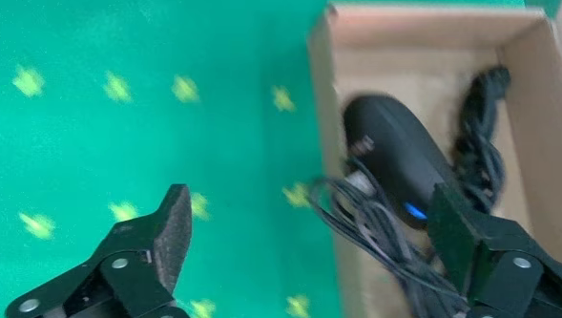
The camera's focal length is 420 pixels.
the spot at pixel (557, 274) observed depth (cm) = 9.9
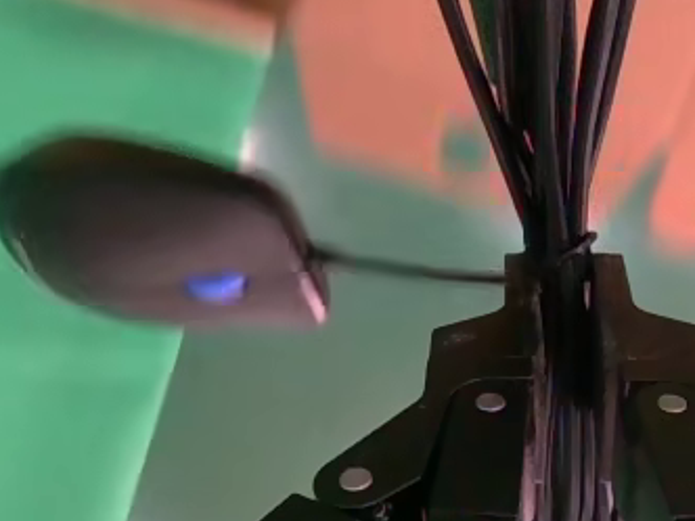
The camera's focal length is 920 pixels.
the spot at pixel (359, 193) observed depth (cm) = 53.4
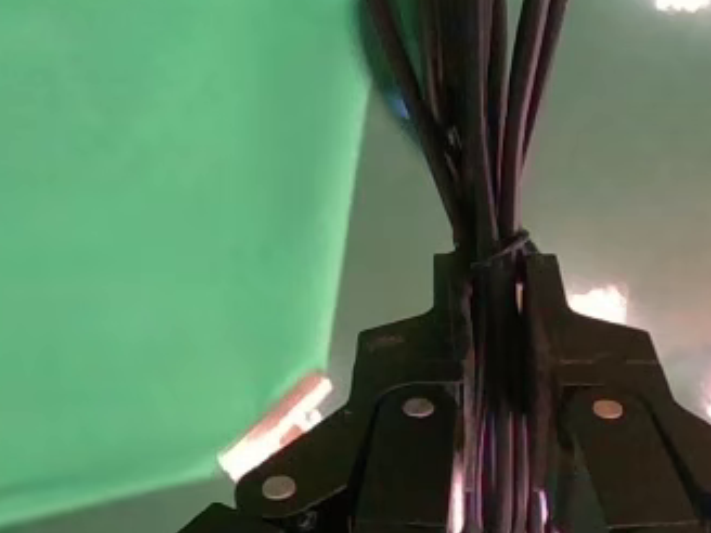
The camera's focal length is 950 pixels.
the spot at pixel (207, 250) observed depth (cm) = 46.8
